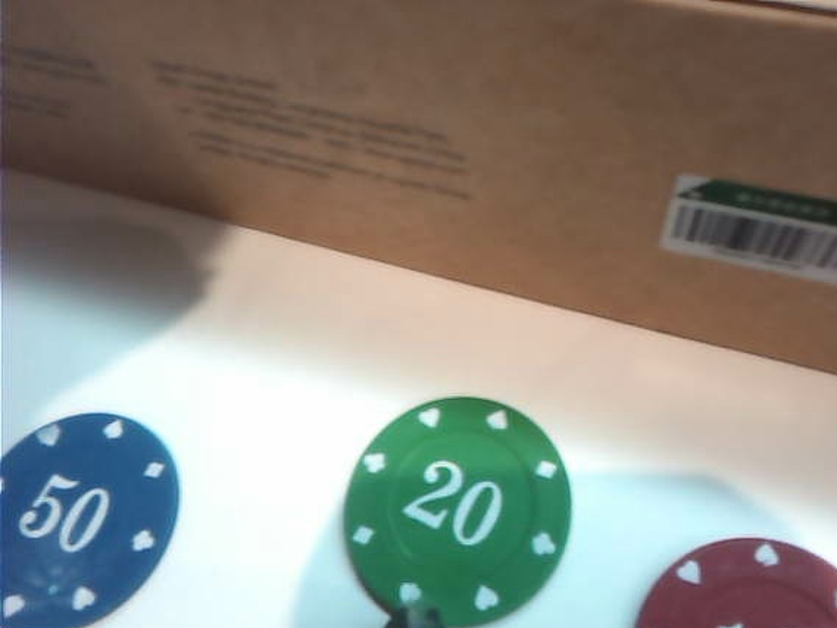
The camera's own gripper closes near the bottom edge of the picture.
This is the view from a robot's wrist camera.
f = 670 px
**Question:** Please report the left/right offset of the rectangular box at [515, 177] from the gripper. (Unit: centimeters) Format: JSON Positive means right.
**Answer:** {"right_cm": 1.4}

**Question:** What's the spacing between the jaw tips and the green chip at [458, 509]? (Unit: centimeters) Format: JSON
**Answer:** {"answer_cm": 2.1}

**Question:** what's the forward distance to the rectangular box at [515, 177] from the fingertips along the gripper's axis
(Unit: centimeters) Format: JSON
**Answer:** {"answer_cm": 3.8}

